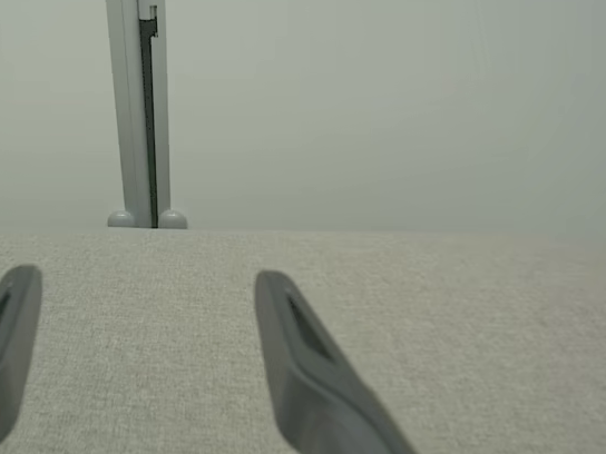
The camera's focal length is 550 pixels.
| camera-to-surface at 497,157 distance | 71.6 centimeters |
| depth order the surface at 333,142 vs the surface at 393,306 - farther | The surface at 333,142 |
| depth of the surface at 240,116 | 66.8 centimeters |
